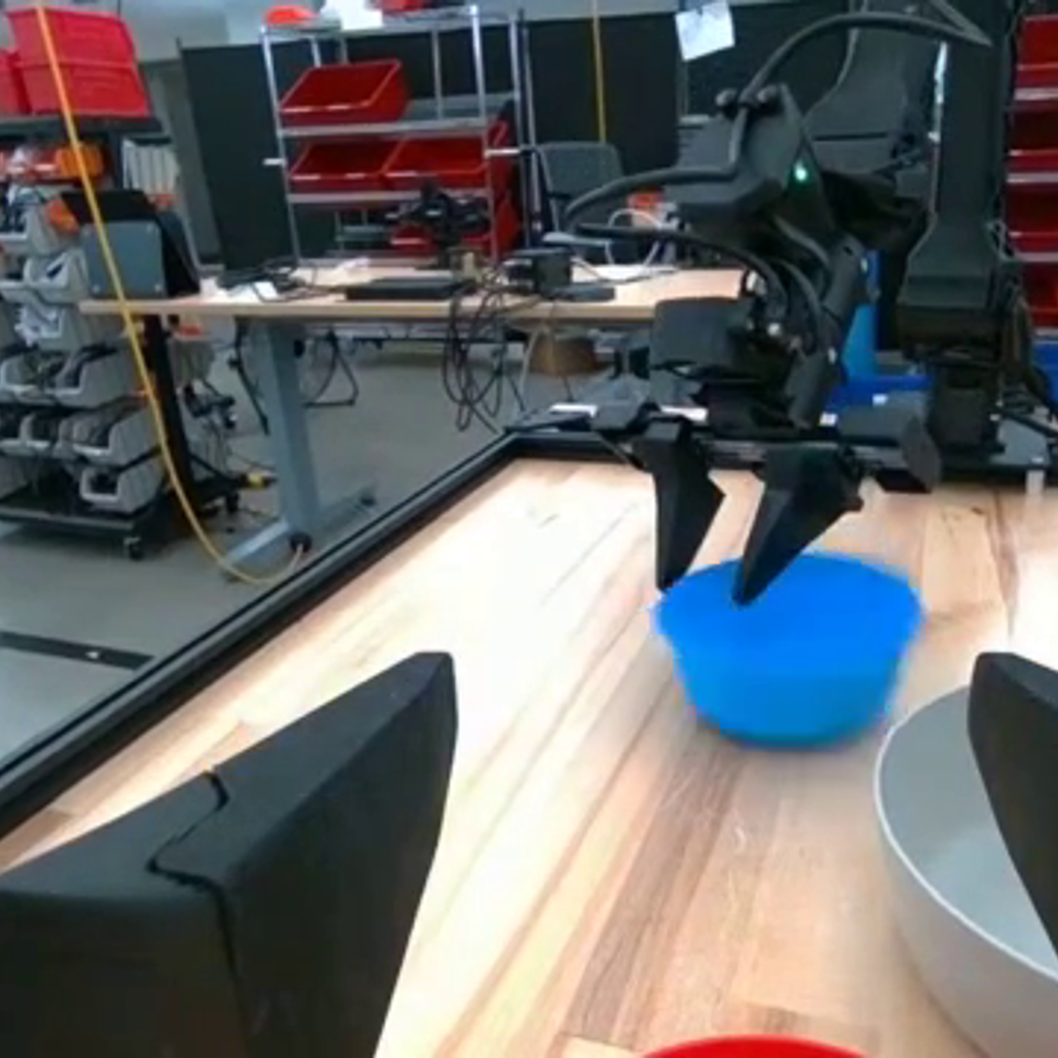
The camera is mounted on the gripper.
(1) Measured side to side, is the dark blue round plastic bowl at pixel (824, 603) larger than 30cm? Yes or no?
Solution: no
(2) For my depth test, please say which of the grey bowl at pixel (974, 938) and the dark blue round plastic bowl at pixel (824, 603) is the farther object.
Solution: the dark blue round plastic bowl
